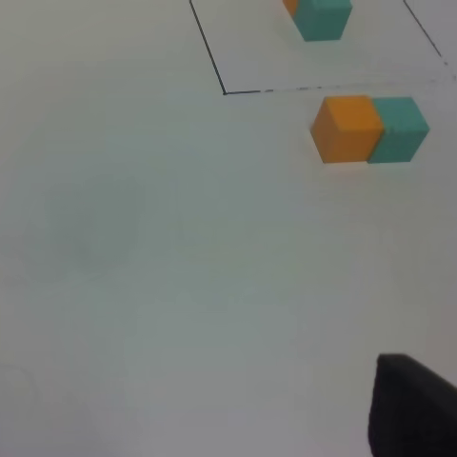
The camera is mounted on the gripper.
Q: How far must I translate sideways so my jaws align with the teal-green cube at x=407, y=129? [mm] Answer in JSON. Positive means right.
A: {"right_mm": 187}
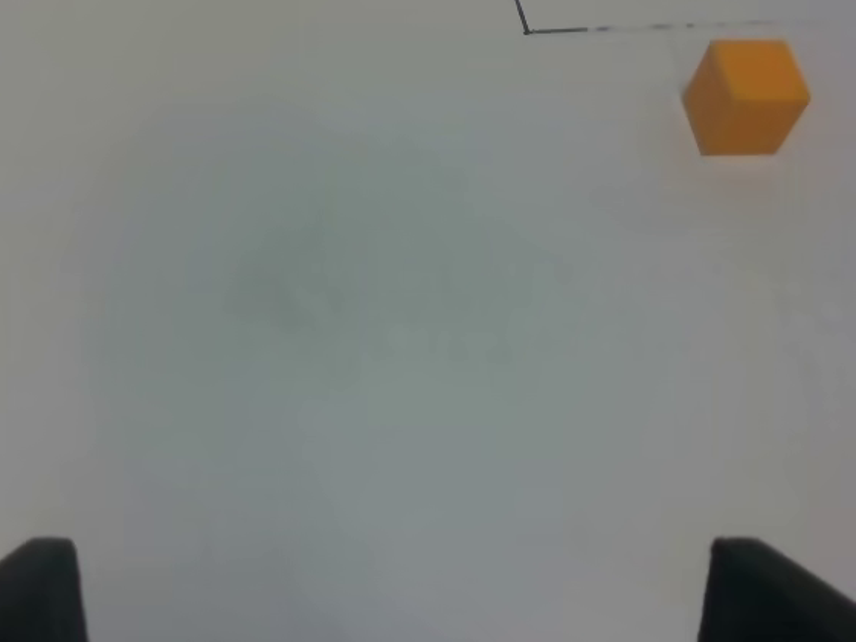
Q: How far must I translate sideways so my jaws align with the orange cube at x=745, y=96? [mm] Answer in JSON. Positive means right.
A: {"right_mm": 171}
